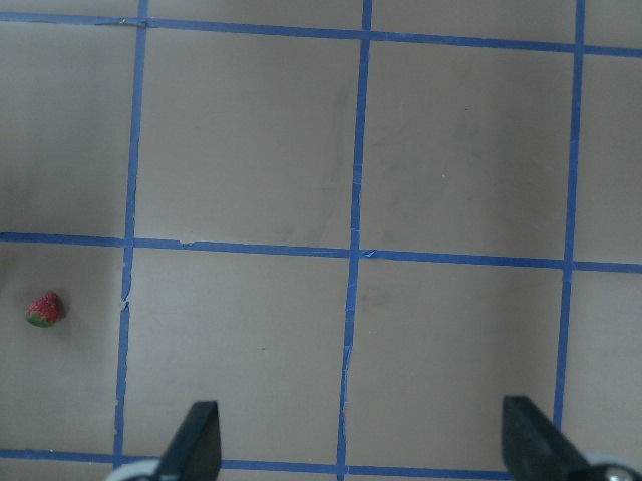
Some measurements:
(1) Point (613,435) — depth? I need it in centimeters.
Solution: Roughly 51.5cm.
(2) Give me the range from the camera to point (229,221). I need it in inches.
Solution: It's roughly 19.9in from the lens.
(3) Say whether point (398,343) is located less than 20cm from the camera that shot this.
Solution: nope
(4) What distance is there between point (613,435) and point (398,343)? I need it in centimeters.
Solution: 26.2cm or so.
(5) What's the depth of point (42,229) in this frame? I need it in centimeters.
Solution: 50.0cm or so.
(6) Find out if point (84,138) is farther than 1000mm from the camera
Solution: nope
